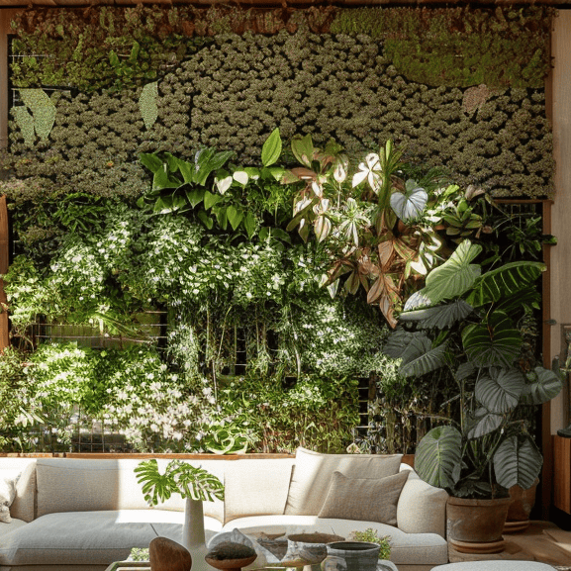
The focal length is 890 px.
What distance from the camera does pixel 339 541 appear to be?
13.5ft

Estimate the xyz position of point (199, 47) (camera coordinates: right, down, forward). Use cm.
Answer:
(-68, -186, 703)

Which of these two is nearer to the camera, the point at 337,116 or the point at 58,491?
the point at 58,491

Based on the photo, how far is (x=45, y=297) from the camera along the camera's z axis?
6641 mm

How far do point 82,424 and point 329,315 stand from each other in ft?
6.65

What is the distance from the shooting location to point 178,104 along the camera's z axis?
695cm

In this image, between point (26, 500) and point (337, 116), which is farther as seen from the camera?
point (337, 116)

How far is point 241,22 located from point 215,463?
3.48m

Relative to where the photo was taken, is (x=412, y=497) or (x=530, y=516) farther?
(x=530, y=516)

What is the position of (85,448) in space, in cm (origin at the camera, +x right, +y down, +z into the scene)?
(-151, 124, 669)

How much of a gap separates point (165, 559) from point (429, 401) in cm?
342

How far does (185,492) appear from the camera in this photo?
427cm

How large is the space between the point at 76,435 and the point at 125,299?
3.61 feet

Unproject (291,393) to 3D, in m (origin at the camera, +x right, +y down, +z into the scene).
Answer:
(0.04, 0.80, 6.55)

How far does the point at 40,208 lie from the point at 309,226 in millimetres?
2068

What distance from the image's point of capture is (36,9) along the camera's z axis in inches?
275

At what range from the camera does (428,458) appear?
5735 millimetres

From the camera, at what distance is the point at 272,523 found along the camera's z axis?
5.13 m

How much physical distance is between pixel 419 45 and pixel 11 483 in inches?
173

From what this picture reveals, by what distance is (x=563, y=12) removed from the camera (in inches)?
277

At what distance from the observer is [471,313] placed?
19.9 ft
